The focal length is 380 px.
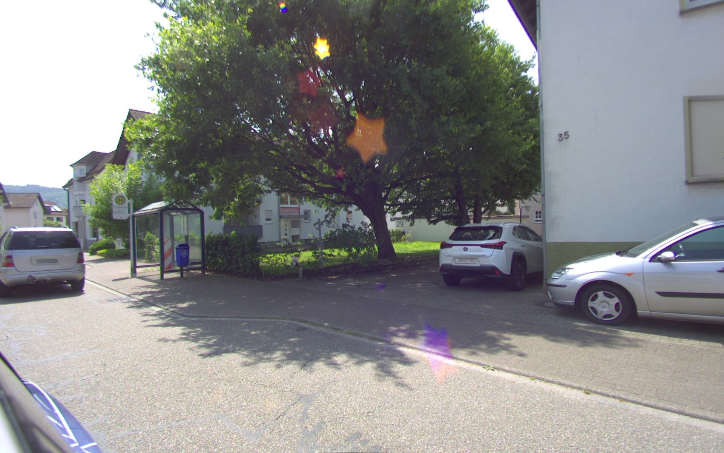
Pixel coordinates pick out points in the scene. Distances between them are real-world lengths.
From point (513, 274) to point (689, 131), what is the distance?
3696 millimetres

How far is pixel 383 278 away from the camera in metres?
11.4

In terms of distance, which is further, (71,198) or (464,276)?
(71,198)

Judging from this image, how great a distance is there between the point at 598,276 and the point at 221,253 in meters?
11.4

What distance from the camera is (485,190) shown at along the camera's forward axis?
60.5ft

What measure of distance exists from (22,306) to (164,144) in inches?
208

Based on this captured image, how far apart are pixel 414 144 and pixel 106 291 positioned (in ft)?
32.4

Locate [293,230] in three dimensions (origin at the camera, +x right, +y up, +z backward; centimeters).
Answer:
(-519, -45, -3104)

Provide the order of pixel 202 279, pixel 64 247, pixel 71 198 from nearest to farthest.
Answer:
pixel 64 247 → pixel 202 279 → pixel 71 198

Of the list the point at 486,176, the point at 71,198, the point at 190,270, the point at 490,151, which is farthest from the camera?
the point at 71,198

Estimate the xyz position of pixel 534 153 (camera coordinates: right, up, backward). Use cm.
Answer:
(877, 345, -1857)

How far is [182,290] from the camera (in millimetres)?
9924

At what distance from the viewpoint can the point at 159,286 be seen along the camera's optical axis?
1088 centimetres

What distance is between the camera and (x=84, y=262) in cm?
1002

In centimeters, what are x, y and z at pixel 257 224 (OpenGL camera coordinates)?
(-761, 2, -2893)

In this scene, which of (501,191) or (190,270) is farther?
(501,191)

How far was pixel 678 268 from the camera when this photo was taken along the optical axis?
186 inches

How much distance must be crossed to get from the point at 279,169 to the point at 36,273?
24.7ft

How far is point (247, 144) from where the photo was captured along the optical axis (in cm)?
1125

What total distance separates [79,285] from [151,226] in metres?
14.6

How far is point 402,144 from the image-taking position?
1213 cm

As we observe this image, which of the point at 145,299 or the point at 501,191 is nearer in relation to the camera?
the point at 145,299

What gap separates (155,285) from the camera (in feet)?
36.2
